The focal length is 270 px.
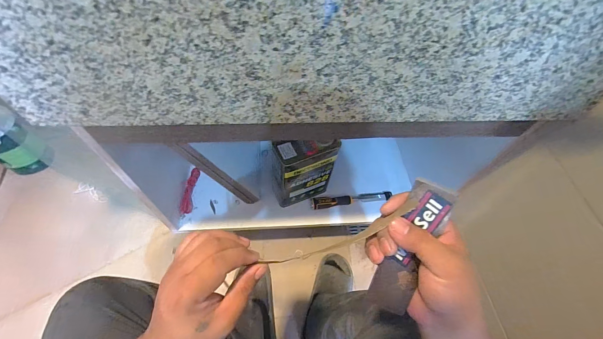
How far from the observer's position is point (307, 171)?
70.3 cm

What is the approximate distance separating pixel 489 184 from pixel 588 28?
38.0 cm

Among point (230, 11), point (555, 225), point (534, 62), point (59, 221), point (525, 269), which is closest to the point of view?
point (230, 11)

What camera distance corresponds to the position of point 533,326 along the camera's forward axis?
0.52 metres

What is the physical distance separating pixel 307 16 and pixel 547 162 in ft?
1.65

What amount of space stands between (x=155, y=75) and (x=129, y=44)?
0.04m

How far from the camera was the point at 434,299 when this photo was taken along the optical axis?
0.24 m

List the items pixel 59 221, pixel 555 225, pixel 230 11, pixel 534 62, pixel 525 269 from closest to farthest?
pixel 230 11 < pixel 534 62 < pixel 555 225 < pixel 525 269 < pixel 59 221

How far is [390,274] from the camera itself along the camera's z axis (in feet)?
0.87

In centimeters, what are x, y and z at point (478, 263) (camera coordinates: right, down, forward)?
(41.8, 22.3, 63.3)

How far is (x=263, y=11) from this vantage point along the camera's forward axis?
25.2 cm

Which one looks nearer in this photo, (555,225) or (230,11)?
(230,11)

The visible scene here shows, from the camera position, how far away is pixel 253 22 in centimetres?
26.0

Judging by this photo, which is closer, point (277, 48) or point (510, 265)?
point (277, 48)

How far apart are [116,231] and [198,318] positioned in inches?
35.43

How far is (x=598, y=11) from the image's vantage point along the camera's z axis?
27.8cm

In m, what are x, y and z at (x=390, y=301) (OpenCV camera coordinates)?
(0.088, 0.131, 0.266)

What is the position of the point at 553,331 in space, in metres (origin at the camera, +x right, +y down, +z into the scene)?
(0.458, 0.294, 0.487)

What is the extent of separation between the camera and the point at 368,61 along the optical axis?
0.31 meters

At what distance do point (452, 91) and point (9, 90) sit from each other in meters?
0.53

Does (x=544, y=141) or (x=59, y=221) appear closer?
(x=544, y=141)

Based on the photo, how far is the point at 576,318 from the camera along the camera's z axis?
0.45 metres

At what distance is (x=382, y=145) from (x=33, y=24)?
80.6cm
